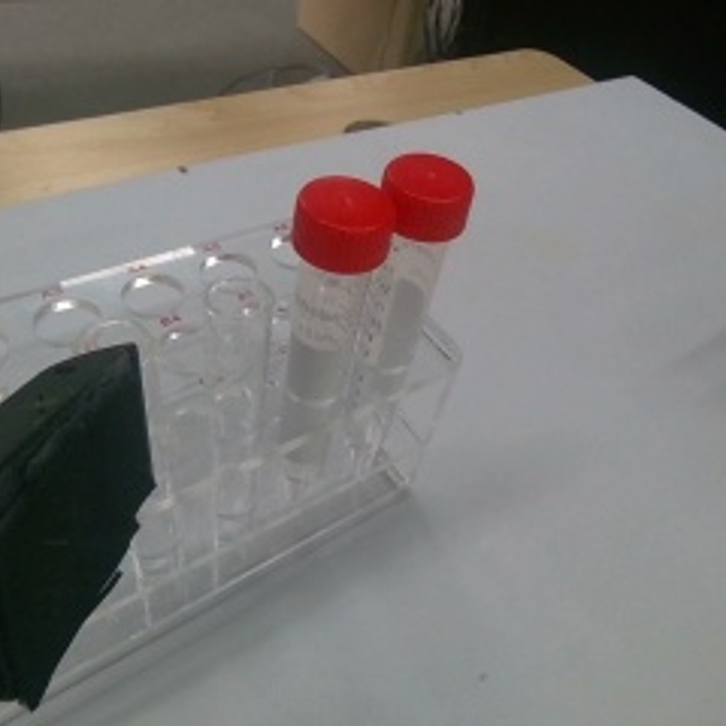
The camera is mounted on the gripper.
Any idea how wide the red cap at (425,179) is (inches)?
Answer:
0.7 inches
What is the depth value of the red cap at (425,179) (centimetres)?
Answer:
14.6 centimetres
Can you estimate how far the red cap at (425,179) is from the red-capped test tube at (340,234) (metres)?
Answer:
0.028 metres
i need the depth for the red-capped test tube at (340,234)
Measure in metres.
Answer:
0.131 metres
